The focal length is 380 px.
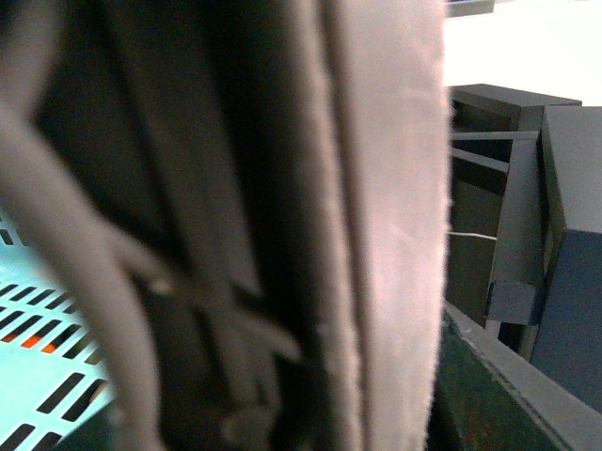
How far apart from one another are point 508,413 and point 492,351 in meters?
0.011

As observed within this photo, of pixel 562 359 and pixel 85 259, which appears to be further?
pixel 562 359

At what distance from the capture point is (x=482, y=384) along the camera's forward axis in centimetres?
6.9

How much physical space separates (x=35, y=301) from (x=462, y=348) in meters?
0.295

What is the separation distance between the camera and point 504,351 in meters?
0.072

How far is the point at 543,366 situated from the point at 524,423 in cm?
23.3

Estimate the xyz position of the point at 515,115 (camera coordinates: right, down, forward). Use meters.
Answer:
(0.385, -0.208, 0.667)

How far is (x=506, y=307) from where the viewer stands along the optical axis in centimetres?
24.6

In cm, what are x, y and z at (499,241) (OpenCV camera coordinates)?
(15.4, 0.9, 29.0)

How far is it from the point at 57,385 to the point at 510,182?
1.406ft

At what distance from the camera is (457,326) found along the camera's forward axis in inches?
2.98

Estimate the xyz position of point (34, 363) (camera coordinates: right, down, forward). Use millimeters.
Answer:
(-157, 78, 218)

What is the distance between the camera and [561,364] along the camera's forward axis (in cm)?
24.2

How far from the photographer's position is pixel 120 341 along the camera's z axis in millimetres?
67

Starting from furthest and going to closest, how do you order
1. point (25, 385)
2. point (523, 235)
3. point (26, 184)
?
point (523, 235) → point (25, 385) → point (26, 184)

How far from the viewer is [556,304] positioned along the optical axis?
22.9 cm

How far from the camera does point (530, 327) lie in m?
0.253

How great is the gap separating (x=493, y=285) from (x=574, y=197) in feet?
0.266

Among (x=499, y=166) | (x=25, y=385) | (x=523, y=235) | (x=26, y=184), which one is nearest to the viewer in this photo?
(x=26, y=184)

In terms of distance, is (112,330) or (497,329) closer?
(112,330)

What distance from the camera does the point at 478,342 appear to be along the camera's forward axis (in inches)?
2.86

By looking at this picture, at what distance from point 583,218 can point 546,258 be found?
5.0 cm
